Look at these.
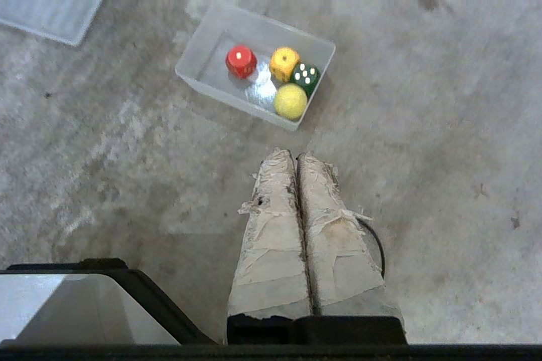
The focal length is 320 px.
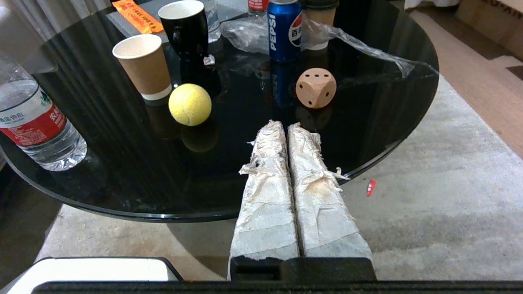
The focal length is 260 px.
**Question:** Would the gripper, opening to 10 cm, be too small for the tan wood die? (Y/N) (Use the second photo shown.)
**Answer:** N

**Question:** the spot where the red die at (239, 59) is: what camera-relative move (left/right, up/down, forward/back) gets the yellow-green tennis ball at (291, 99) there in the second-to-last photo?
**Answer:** Left: 10.2 cm, then up: 8.9 cm, then forward: 2.8 cm

